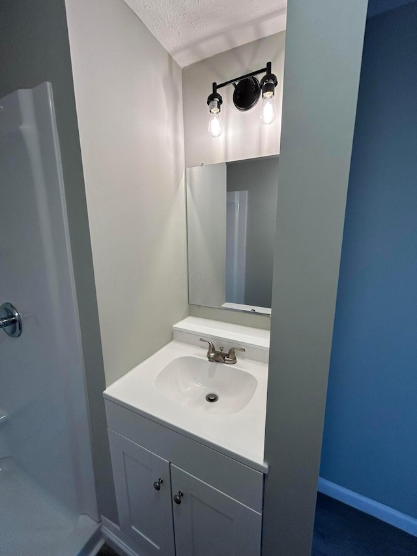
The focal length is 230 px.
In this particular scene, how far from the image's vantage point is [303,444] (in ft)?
1.89

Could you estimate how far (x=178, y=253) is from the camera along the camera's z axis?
4.40ft

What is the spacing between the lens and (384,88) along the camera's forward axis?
91 cm

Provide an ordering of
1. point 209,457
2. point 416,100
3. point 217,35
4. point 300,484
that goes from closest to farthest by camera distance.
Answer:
point 300,484 < point 209,457 < point 416,100 < point 217,35

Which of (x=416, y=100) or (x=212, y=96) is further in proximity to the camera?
(x=212, y=96)

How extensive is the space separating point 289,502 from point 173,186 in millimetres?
1356

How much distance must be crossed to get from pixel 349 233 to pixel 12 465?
240 cm

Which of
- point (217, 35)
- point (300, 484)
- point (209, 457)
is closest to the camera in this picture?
point (300, 484)

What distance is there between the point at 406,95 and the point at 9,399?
246cm

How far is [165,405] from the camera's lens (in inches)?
33.9

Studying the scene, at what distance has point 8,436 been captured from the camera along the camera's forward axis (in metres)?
1.42

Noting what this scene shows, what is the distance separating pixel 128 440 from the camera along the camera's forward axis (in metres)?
0.91

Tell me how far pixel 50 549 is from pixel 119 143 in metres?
1.85

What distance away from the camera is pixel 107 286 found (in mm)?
894

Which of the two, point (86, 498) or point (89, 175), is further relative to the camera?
point (86, 498)

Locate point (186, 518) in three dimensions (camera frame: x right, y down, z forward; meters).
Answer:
(-0.08, 0.88, 0.83)

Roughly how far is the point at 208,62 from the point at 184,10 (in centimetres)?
26

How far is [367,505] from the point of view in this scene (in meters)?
1.20

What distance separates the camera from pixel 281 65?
3.33 feet

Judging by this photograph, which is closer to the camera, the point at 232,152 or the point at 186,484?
the point at 186,484

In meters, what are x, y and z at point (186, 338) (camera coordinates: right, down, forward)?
(-0.13, 0.35, 1.30)

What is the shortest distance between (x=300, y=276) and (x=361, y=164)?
840 millimetres

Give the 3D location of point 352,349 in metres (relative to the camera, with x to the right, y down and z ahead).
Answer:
(0.71, 0.35, 1.12)
